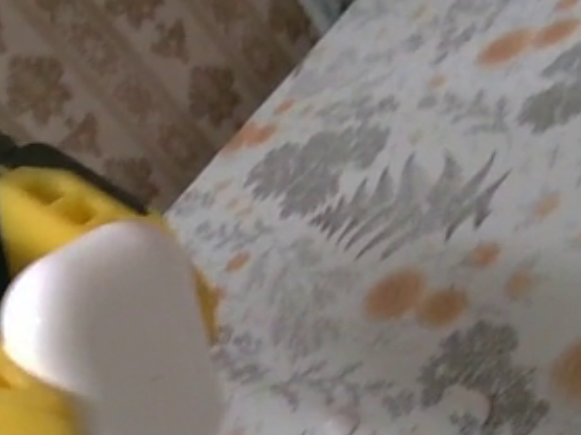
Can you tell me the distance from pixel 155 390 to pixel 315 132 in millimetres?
573

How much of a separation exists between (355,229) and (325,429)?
172 millimetres

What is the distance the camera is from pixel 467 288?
1.508 ft

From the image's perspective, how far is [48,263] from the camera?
0.156 m

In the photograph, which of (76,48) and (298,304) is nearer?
(298,304)

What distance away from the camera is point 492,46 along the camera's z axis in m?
0.645

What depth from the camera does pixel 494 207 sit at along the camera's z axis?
501mm

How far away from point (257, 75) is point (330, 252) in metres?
0.421

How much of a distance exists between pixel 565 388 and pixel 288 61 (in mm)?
659

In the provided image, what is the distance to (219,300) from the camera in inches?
24.02

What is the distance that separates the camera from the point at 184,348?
168mm

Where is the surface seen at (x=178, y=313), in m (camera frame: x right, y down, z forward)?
(-0.024, 0.020, 0.167)

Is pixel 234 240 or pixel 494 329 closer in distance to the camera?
pixel 494 329

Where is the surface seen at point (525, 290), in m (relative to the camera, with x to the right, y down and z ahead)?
(0.121, 0.039, 0.433)

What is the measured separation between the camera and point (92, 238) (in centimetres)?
16.3

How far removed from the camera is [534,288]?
16.92 inches

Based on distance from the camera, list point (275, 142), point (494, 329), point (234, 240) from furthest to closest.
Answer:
point (275, 142) → point (234, 240) → point (494, 329)

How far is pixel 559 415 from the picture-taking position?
0.363 metres

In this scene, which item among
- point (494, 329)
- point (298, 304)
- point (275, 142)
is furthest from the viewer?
point (275, 142)

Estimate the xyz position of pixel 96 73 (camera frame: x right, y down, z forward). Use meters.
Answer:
(-0.197, -0.144, 0.835)

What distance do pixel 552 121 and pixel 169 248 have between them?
16.19 inches

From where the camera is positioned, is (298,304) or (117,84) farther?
(117,84)

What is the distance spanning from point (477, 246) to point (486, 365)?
92 millimetres
